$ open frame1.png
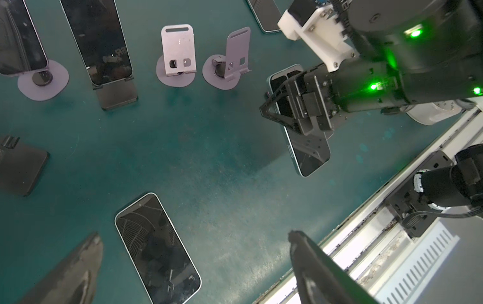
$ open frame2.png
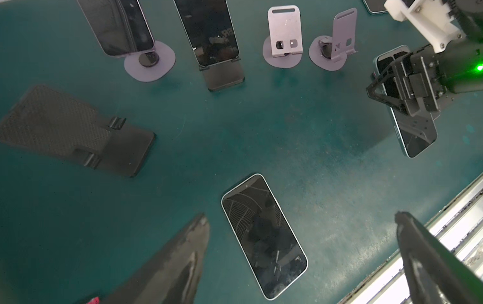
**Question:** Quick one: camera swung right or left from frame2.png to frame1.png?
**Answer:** right

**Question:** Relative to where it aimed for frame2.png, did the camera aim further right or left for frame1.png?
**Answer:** right

